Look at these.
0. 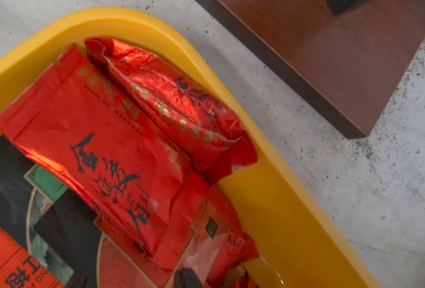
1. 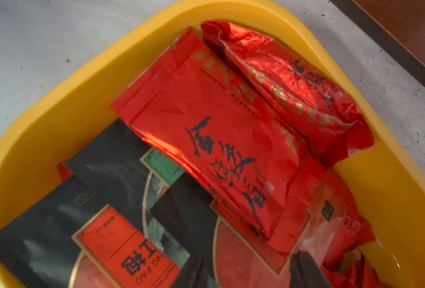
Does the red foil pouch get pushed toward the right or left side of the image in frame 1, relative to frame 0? right
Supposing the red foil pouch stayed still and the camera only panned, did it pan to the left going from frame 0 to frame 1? yes
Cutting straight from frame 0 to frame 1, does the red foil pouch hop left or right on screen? right
